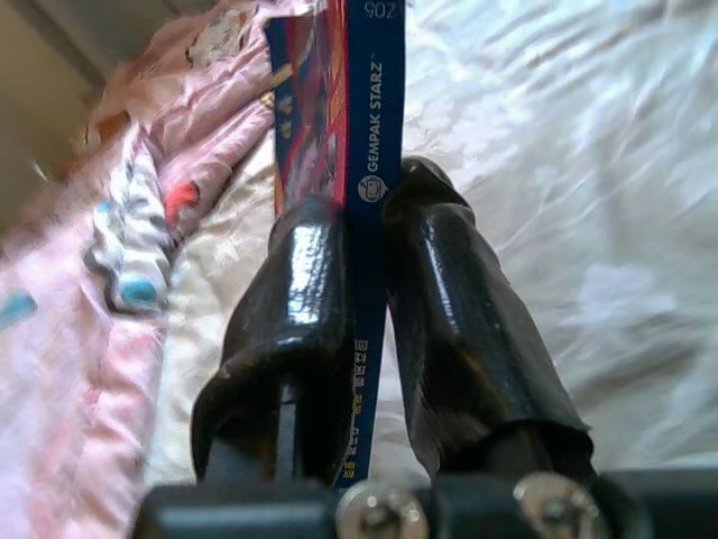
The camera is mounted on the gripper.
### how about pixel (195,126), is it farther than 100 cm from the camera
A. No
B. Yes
A

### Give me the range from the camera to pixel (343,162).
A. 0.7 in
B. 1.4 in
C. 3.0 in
C

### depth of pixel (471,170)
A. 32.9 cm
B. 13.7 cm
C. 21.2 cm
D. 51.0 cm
A

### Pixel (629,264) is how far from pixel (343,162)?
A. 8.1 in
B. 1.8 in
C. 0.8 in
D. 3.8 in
A

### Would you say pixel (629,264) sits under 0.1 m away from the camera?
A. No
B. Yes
A

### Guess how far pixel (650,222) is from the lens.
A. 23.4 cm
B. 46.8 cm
A

